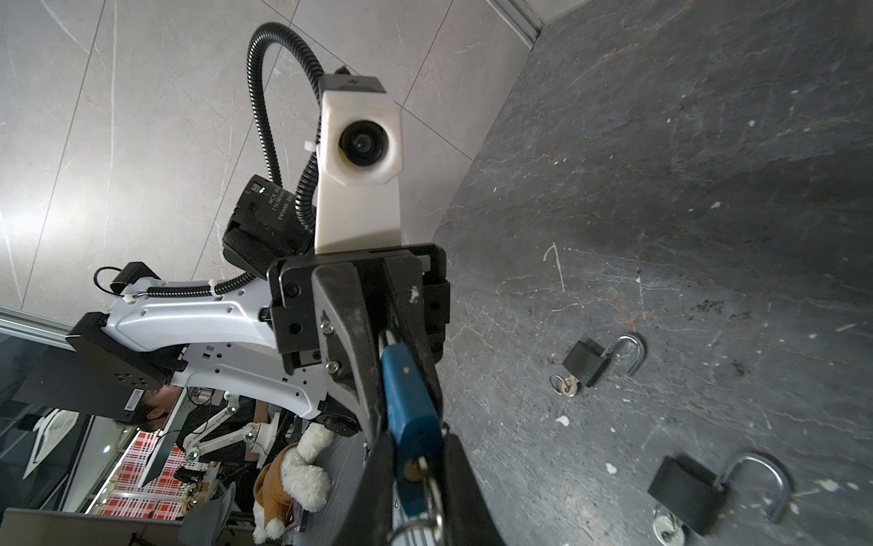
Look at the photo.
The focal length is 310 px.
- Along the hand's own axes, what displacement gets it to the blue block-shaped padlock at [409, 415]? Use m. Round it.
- Left 0.00 m; up 0.02 m; back 0.00 m
